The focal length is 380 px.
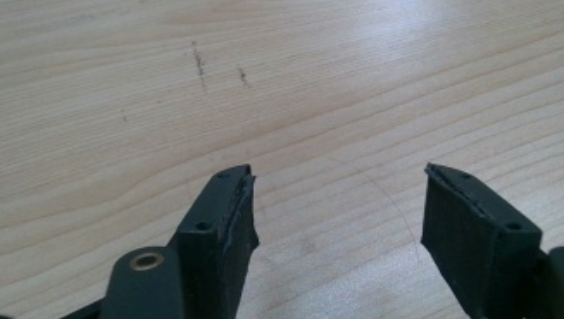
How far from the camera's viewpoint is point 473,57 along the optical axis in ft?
0.65

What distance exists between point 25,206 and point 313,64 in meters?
0.15

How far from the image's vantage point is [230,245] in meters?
0.08

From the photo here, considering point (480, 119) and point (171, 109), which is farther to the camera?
point (171, 109)

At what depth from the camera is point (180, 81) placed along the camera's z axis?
0.676 feet

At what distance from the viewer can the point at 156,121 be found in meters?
0.19

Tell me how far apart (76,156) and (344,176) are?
0.13 metres

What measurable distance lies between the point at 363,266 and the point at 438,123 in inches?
3.19

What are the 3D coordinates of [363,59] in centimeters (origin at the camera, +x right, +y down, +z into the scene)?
(4.4, -5.5, 20.4)

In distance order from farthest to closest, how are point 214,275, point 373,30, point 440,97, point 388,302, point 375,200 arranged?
point 373,30 > point 440,97 > point 375,200 > point 388,302 > point 214,275

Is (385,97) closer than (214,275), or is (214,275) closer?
(214,275)

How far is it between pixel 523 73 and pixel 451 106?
0.05 meters

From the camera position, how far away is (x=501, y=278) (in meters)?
0.07

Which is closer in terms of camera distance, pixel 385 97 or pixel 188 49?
pixel 385 97

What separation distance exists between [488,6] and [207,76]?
0.565ft

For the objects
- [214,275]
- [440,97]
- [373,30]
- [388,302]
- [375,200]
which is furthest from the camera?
[373,30]

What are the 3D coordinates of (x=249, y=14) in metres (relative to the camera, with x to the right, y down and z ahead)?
(-0.020, -0.089, 0.234)

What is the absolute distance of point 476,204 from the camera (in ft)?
0.25

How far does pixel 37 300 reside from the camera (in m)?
0.14

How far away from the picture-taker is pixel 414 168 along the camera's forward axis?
16.3 centimetres

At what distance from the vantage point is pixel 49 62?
0.22 metres

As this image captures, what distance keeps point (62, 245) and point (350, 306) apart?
120mm

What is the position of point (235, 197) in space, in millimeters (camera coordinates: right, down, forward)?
(-11, 9, 86)
